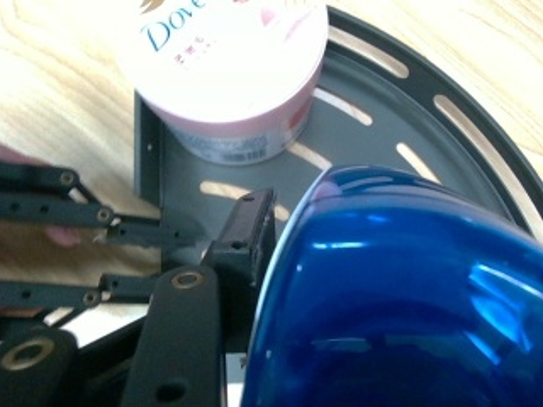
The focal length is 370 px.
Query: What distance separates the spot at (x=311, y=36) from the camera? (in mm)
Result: Maybe 164 mm.
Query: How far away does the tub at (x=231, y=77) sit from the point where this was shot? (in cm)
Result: About 16.1 cm.
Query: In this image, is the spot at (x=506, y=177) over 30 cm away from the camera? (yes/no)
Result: No
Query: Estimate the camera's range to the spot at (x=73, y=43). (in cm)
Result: The depth is 24.8 cm.
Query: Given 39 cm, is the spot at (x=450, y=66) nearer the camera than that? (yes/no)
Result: Yes
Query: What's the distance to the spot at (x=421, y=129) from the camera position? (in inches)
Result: Looks like 8.9 in.
